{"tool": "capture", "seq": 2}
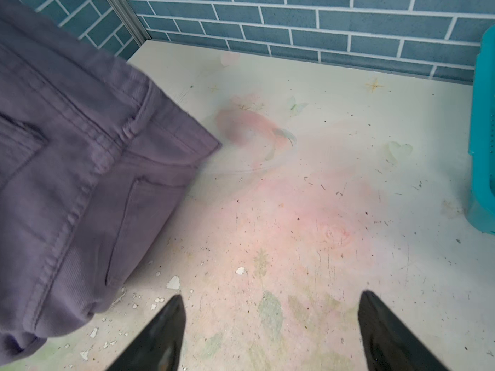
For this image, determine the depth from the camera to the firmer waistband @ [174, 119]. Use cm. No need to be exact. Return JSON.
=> {"answer_cm": 31}
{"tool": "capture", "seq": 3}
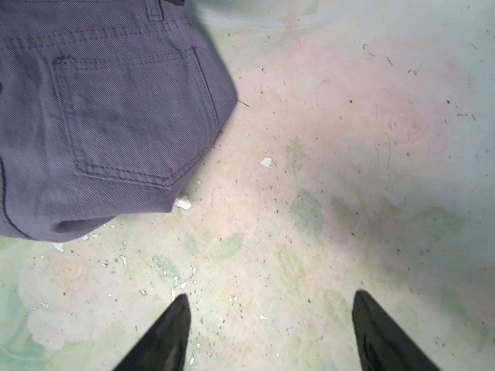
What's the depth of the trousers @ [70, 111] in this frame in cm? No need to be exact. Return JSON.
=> {"answer_cm": 18}
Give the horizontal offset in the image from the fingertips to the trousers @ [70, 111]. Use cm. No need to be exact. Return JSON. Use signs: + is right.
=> {"right_cm": -15}
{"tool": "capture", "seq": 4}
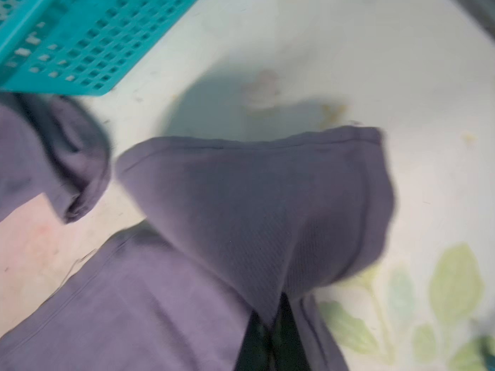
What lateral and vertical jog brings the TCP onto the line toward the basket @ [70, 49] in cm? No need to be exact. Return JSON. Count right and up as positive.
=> {"right_cm": -16, "up_cm": 8}
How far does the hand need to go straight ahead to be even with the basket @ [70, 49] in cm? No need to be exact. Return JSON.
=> {"answer_cm": 15}
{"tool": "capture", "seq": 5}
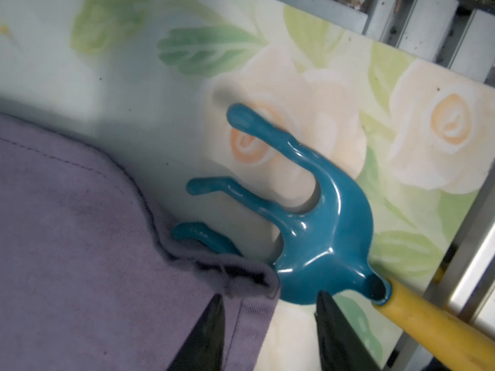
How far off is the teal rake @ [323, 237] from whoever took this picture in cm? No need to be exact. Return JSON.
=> {"answer_cm": 12}
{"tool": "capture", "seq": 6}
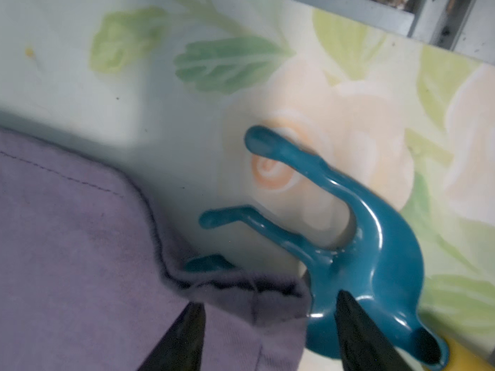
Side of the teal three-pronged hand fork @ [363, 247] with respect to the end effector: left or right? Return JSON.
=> {"answer": "right"}
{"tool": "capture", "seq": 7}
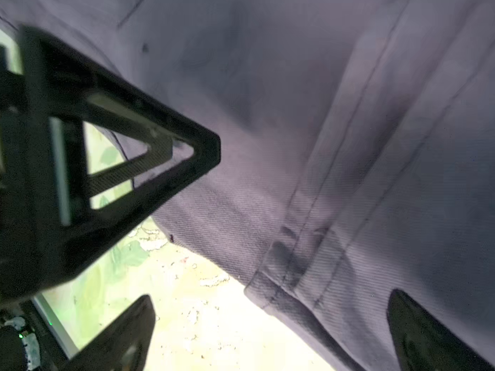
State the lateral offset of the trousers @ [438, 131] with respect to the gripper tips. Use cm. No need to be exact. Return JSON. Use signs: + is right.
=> {"right_cm": 9}
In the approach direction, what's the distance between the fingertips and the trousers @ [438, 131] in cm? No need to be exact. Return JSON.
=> {"answer_cm": 5}
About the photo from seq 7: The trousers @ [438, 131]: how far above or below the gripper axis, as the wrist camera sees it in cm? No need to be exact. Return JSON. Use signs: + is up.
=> {"up_cm": 5}
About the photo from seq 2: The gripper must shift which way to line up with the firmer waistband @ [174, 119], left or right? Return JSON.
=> {"answer": "left"}
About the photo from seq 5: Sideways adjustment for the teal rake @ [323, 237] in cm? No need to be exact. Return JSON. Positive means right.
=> {"right_cm": 3}
